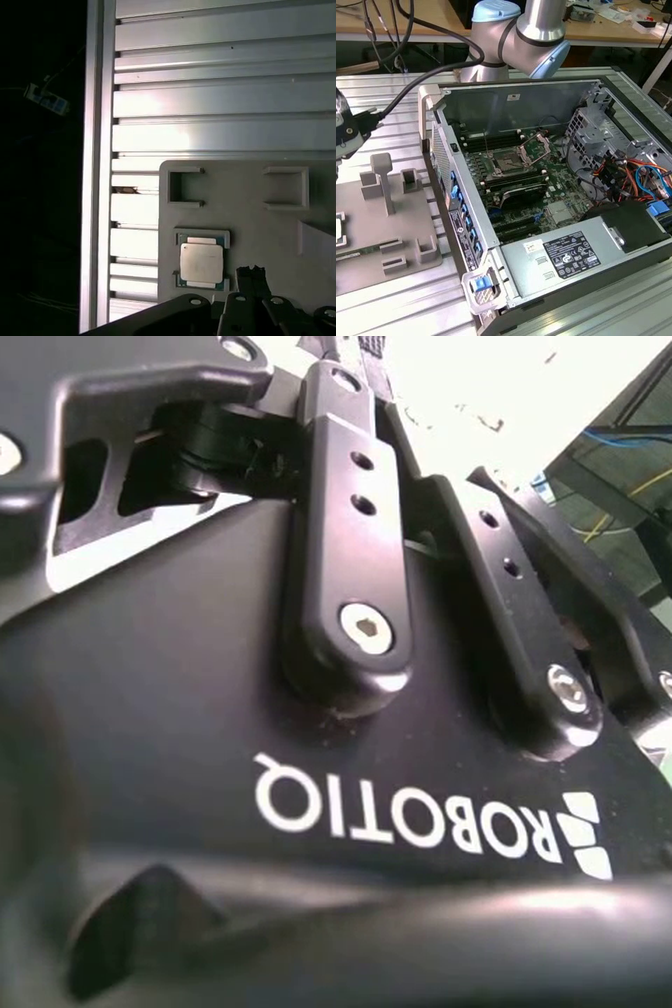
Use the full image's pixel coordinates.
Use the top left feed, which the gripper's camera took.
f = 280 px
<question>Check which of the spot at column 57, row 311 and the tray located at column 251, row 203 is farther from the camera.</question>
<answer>the spot at column 57, row 311</answer>
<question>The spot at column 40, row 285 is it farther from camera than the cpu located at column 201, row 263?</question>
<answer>yep</answer>
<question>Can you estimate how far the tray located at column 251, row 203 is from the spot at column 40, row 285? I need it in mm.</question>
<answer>1329 mm</answer>
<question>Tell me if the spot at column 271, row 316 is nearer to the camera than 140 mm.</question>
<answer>yep</answer>
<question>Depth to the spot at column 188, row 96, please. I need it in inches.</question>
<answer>11.7 in</answer>
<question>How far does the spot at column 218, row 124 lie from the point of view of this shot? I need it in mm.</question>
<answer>290 mm</answer>
